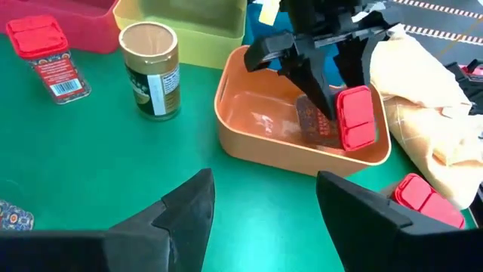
How much lateral travel brings the tool tip in line with the red-lidded tin at (34, 32)?
[A] right 0.247 meters
[B] left 0.247 meters
B
From the end effector's own viewpoint, up or down to point at the red-lidded tin at (34, 32)?
[A] down
[B] up
B
Distance of the salmon plastic tray at (257, 94) from the lens?
[A] 0.125 meters
[B] 0.218 meters
[C] 0.382 meters
C
How far past the fingertips, in the pointing direction, is the red-lidded tin at (34, 32)?
[A] 0.103 meters
[B] 0.029 meters
[C] 0.196 meters
[D] 0.054 meters
C
